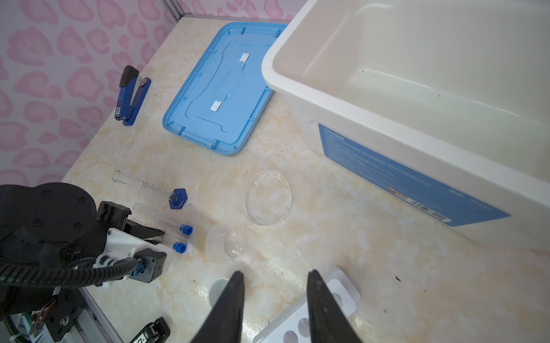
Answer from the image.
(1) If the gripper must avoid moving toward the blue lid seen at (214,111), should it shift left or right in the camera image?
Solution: right
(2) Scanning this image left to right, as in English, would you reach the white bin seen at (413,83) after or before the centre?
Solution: after
